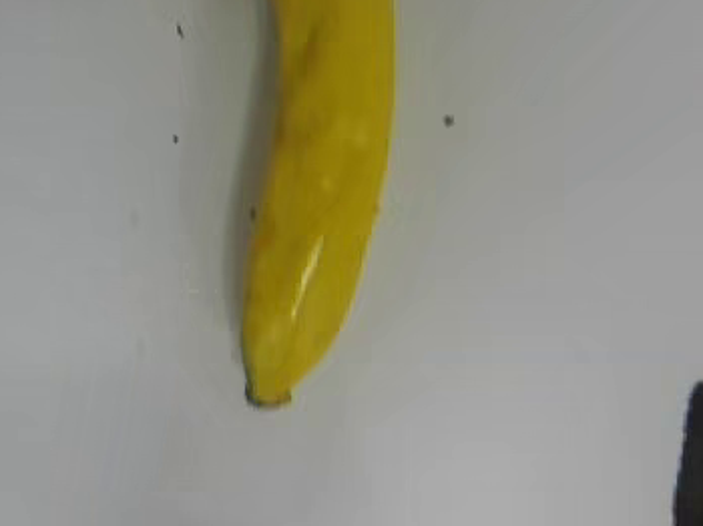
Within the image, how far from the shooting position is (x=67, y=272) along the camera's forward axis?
308 mm

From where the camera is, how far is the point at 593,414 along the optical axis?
0.33 m

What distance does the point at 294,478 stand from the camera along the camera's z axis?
12.68 inches

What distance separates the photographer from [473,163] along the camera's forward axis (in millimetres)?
320

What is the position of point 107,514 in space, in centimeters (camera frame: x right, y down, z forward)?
(-7.4, 7.6, 31.6)

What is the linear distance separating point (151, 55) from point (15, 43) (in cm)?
4.0

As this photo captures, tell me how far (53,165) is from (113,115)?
0.077ft

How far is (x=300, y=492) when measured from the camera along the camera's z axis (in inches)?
12.70

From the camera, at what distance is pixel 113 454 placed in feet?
1.03

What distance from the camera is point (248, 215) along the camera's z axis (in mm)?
313

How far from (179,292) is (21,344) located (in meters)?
0.05

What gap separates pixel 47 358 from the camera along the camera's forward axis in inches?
12.18

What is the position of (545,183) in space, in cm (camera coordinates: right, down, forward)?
(6.1, -2.5, 32.3)

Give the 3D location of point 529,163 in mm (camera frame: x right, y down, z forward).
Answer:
(55, -31, 322)

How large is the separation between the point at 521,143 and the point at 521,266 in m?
0.04

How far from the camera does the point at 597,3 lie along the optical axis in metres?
0.32

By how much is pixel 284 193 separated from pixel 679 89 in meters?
0.13

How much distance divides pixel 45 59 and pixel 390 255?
4.73 inches
